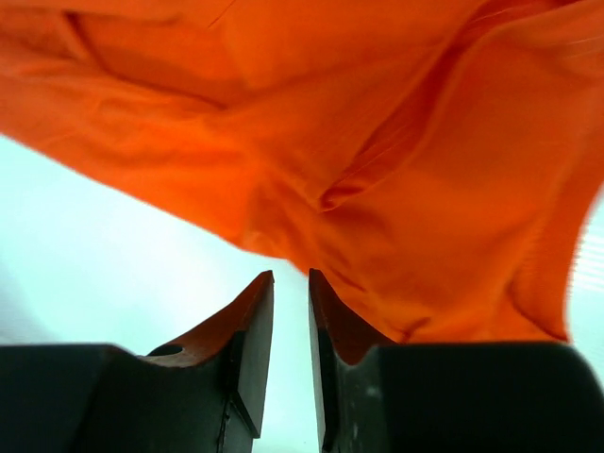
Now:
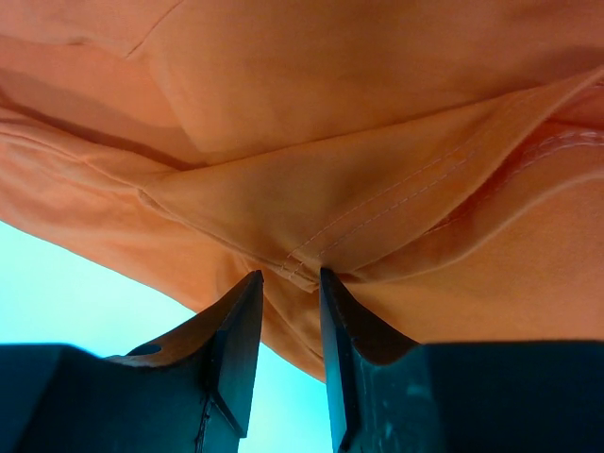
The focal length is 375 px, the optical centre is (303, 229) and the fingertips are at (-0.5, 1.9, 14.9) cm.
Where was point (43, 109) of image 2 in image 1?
[134, 75]
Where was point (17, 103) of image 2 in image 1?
[114, 71]
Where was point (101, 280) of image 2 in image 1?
[151, 226]
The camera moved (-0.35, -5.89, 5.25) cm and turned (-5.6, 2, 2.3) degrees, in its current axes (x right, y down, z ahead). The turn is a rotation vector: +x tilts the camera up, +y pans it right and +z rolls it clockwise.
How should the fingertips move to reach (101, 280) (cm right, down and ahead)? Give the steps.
Match in image 1: (151, 226)
Lens distortion: small
Corrected for the turn = (151, 226) rotated by (5.6, -2, -2.3) degrees = (134, 195)
Shift in y = 195 - 280 = -85 px
Pixels from centre = 195 - 229 = -34 px
Depth = (focal length · move down - pixels from centre · move ahead) / shift = (375 · (-5.89) - (-34) · 5.25) / (-85) = (-2208.75 - (-178.5)) / (-85) = -2030.25 / (-85) = 23.9 cm
Right of the camera ≈ -13.1 cm
Down from the camera ≈ 3.3 cm
From the fingertips = (right, down, depth) - fingertips = (-13.1, 3.3, 23.9) - (-0.5, 1.9, 14.9) = (-12.6, 1.4, 9.0) cm
Between the fingers? no
